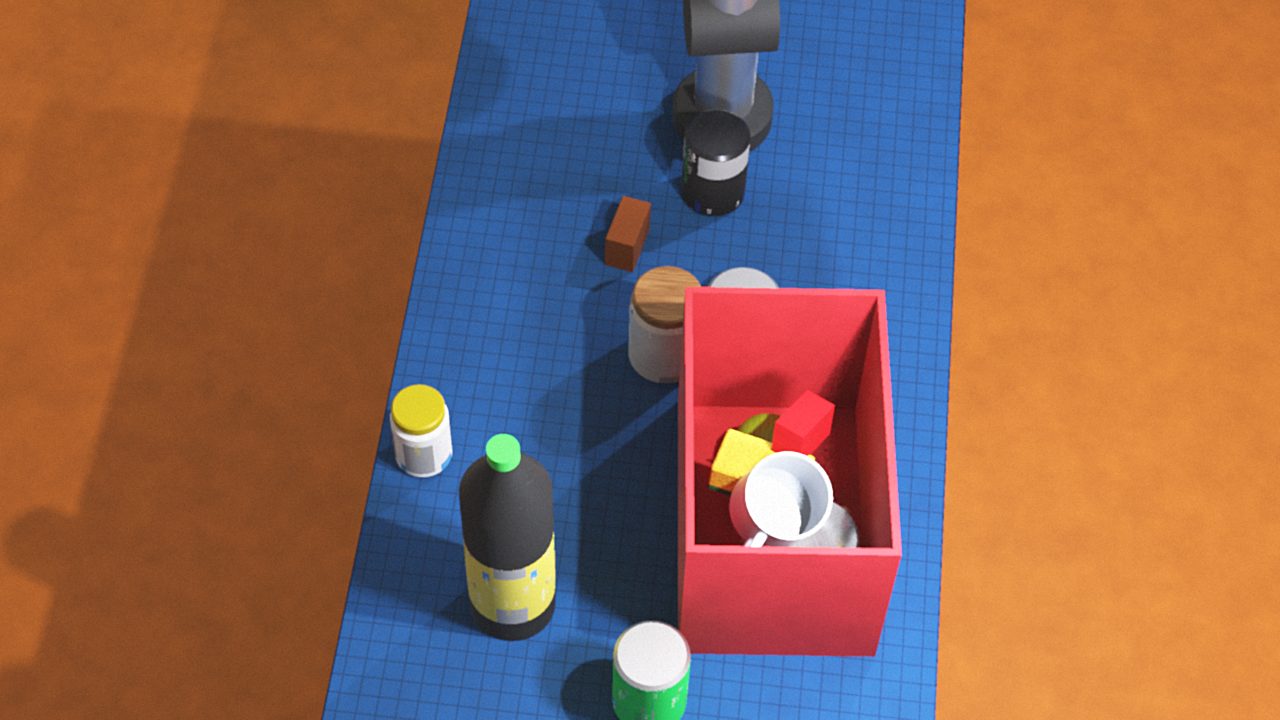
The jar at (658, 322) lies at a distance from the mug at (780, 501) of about 0.26 m.
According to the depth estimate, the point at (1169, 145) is 3.58 m from the camera.
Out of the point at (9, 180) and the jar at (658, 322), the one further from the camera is the point at (9, 180).
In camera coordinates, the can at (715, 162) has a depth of 2.43 m.
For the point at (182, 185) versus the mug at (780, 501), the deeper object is the point at (182, 185).
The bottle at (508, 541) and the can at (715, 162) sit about 0.59 m from each other.
